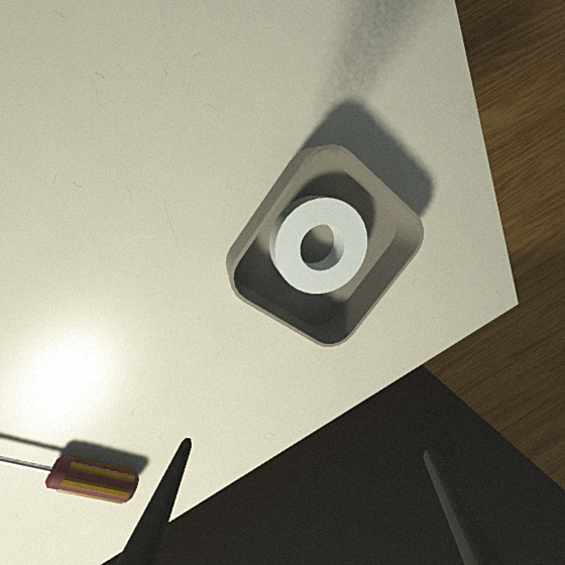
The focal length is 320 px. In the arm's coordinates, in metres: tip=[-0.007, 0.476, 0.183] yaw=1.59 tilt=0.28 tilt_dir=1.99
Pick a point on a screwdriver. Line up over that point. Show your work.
Screwdriver: at (85, 477)
Going straight down, the gripper lands at: (248, 295)
Error right in the image ≈ -0.123 m
Error up in the image ≈ -0.129 m
Image right, in the arm's axes = (cos(yaw), sin(yaw)) = (cos(1.59), sin(1.59)) = (-0.019, 1.000)
Image up, in the arm's axes = (-sin(yaw), cos(yaw)) = (-1.000, -0.019)
Move = error right × image right + error up × image up = -0.123 × (-0.019, 1.000) + (-0.129) × (-1.000, -0.019) = (0.131, -0.121) m
Goal = tip + move = (-0.007, 0.476) + (0.131, -0.121) = (0.124, 0.355) m
Length of the move = √(0.131² + (-0.121)²) = 0.178 m
Lined up before moving (within 0.02 m)? 0.178 ≥ 0.02, so no
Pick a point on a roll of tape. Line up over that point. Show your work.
Roll of tape: at (340, 253)
Going straight down, the gripper lands at: (248, 295)
Error right in the image ≈ 0.062 m
Error up in the image ≈ 0.036 m
Image right, in the arm's axes = (cos(yaw), sin(yaw)) = (cos(1.59), sin(1.59)) = (-0.019, 1.000)
Image up, in the arm's axes = (-sin(yaw), cos(yaw)) = (-1.000, -0.019)
Move = error right × image right + error up × image up = 0.062 × (-0.019, 1.000) + 0.036 × (-1.000, -0.019) = (-0.037, 0.061) m
Goal = tip + move = (-0.007, 0.476) + (-0.037, 0.061) = (-0.044, 0.537) m
Length of the move = √((-0.037)² + 0.061²) = 0.071 m
Lined up before moving (within 0.02 m)? 0.071 ≥ 0.02, so no
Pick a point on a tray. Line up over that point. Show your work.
Tray: at (376, 270)
Going straight down, the gripper lands at: (248, 295)
Error right in the image ≈ 0.096 m
Error up in the image ≈ 0.019 m
Image right, in the arm's axes = (cos(yaw), sin(yaw)) = (cos(1.59), sin(1.59)) = (-0.019, 1.000)
Image up, in the arm's axes = (-sin(yaw), cos(yaw)) = (-1.000, -0.019)
Move = error right × image right + error up × image up = 0.096 × (-0.019, 1.000) + 0.019 × (-1.000, -0.019) = (-0.021, 0.096) m
Goal = tip + move = (-0.007, 0.476) + (-0.021, 0.096) = (-0.028, 0.572) m
Length of the move = √((-0.021)² + 0.096²) = 0.098 m
Lined up before moving (within 0.02 m)? 0.098 ≥ 0.02, so no
